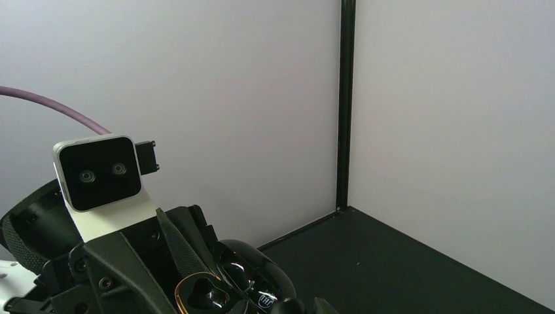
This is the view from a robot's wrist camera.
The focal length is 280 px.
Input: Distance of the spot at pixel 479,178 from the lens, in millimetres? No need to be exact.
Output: 622 millimeters
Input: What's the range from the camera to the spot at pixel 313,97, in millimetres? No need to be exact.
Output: 830 millimeters
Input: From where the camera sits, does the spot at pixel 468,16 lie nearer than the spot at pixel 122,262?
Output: no
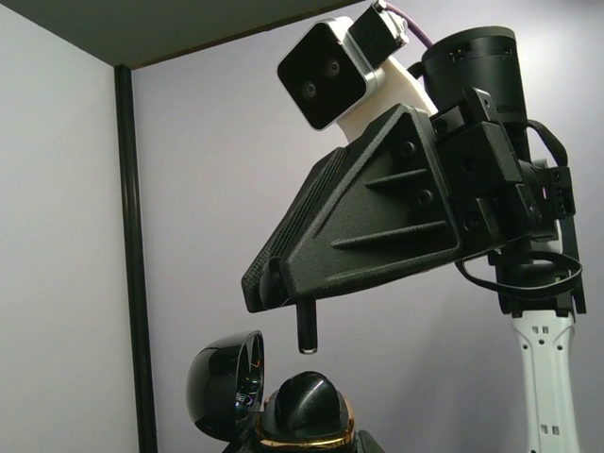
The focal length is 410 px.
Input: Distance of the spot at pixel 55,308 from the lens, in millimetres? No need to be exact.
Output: 752 millimeters
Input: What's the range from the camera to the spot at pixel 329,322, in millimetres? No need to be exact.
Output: 804 millimeters
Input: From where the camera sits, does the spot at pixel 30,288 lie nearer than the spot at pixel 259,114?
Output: yes
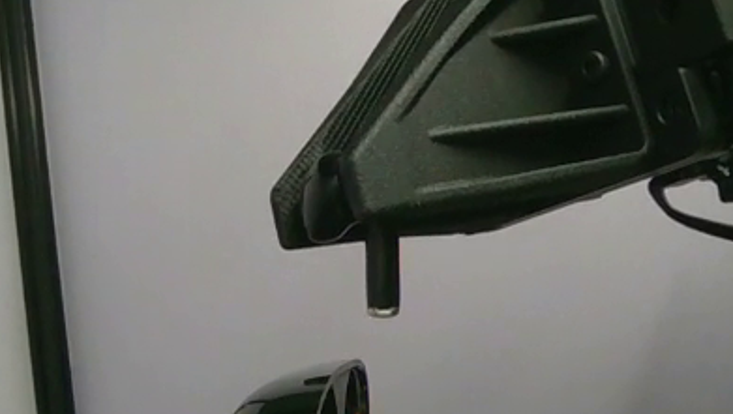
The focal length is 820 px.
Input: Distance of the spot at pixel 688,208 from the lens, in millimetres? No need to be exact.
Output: 734 millimeters
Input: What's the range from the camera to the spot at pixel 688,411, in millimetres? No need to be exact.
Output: 736 millimeters
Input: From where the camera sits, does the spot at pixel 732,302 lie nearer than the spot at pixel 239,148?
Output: yes
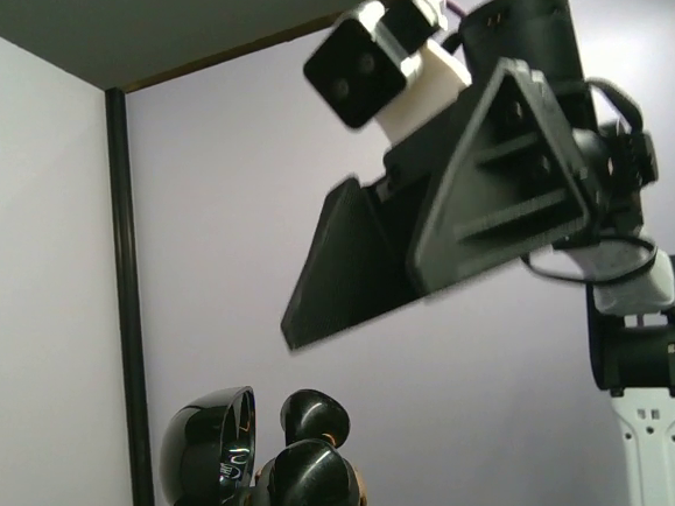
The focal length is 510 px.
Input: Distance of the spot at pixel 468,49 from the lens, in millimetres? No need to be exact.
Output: 290 millimeters
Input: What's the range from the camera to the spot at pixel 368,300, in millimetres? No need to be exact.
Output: 210 millimeters
